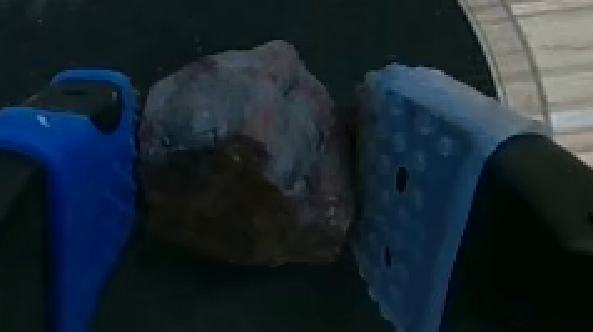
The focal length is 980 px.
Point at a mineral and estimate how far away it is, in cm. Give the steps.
Location: (232, 151)
Edge pixels: (246, 51), (246, 263)
Size in pixels = 263 - 51 = 212 px
Real size ~ 3.0 cm
Depth = focal length * real size / size in pixels = 980 * 3.0 / 212 = 13.9 cm
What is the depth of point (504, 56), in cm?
13.4
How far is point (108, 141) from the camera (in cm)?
13.0
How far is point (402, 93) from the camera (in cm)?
12.9
